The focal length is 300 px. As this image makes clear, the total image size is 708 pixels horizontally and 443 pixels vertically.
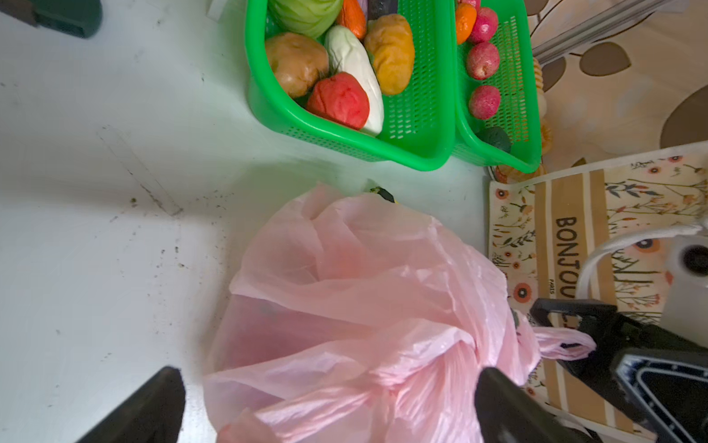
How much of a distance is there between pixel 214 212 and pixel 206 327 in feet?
0.321

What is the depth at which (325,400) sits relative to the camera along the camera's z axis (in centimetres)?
13.4

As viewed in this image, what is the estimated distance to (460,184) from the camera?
559mm

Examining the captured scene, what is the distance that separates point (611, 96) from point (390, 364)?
0.852 meters

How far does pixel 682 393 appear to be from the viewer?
20.5 cm

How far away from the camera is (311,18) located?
0.972 ft

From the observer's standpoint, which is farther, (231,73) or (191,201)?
(231,73)

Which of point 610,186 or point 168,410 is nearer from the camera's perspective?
point 168,410

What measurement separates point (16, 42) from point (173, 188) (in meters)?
0.141

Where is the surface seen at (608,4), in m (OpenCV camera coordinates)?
(0.547, -0.440, 0.682)

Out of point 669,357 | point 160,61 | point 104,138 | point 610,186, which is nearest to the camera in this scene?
point 669,357

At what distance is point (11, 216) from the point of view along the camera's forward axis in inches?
7.42

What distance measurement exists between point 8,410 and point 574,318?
443 millimetres

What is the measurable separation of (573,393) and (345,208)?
18.52 inches

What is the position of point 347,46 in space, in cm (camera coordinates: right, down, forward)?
(-0.9, -19.2, 34.7)

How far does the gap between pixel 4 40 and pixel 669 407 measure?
50.3 centimetres

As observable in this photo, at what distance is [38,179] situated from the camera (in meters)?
0.199

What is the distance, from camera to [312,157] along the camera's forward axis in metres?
0.357

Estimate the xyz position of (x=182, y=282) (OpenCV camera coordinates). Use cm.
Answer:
(-15.1, 5.0, 25.2)

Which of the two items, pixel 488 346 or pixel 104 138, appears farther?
pixel 104 138

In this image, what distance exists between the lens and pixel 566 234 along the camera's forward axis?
0.503m

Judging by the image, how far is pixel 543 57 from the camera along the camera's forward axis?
0.801 m

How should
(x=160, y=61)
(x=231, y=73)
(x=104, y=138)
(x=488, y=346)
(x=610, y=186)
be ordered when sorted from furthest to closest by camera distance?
(x=610, y=186)
(x=231, y=73)
(x=160, y=61)
(x=104, y=138)
(x=488, y=346)
